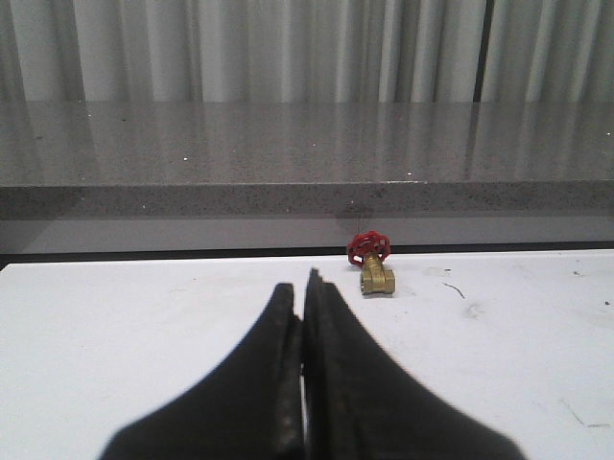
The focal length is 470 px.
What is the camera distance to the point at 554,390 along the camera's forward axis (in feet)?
1.219

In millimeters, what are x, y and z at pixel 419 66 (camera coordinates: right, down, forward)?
(269, -342, 1137)

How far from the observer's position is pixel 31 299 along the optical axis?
48.7 centimetres

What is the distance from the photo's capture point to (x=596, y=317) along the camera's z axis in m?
0.464

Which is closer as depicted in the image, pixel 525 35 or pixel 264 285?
pixel 264 285

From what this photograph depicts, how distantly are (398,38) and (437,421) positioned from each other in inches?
45.25

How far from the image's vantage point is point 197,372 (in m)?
0.387

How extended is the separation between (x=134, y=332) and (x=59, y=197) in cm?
20.4

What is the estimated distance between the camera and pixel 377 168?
61.2 centimetres

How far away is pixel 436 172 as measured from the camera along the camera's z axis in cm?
59.0

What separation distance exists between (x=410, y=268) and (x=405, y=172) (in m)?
0.121

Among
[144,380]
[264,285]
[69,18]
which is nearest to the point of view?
[144,380]

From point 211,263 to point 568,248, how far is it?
0.451 m

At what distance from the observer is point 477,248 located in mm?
604

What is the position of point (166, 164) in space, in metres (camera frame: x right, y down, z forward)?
(-0.186, -0.058, 0.620)

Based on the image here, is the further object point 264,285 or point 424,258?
point 424,258

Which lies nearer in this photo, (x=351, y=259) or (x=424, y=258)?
(x=351, y=259)

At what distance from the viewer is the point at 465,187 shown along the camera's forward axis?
0.560m

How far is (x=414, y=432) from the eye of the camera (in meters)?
0.061

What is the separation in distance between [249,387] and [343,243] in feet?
1.701

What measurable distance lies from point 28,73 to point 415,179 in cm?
95.4

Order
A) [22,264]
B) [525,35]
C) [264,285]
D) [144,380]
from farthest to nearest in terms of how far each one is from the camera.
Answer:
[525,35], [22,264], [264,285], [144,380]

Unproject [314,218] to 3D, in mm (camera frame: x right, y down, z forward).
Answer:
(8, 11, 570)
